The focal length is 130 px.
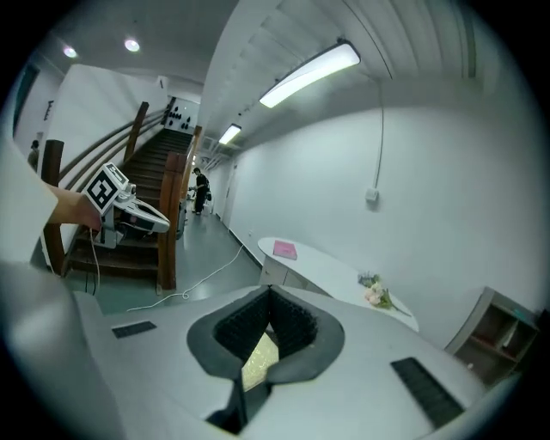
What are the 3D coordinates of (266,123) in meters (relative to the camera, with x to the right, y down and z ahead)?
(-0.168, -1.916, 2.231)

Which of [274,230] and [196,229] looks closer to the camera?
[274,230]

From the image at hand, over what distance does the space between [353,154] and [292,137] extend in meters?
1.01

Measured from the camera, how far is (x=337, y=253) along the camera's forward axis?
1035 mm

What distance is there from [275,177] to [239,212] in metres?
1.32

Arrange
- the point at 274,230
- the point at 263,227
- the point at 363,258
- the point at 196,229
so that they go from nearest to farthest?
the point at 363,258 → the point at 274,230 → the point at 263,227 → the point at 196,229

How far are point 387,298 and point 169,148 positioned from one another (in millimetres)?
4357

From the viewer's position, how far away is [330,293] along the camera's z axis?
538mm

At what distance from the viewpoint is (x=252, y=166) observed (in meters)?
2.57

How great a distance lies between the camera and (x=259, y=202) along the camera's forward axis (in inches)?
85.39

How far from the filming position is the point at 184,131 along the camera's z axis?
427.0cm

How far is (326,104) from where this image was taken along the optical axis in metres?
1.21

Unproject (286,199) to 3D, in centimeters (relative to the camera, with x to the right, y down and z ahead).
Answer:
(14.3, -25.4, 163.1)

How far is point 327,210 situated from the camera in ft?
3.79

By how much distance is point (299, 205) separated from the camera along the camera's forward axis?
1.45m

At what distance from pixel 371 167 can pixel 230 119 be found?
272.4 centimetres

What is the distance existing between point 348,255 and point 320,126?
4.654ft

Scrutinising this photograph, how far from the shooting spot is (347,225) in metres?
0.99

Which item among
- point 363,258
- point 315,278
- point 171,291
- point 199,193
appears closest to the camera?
point 315,278

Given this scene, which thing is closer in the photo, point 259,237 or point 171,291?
point 171,291

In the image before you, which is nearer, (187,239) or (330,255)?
(330,255)

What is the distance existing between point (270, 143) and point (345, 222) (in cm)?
190.1

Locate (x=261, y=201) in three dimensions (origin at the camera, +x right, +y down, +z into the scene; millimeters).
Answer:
(-223, -299, 2103)
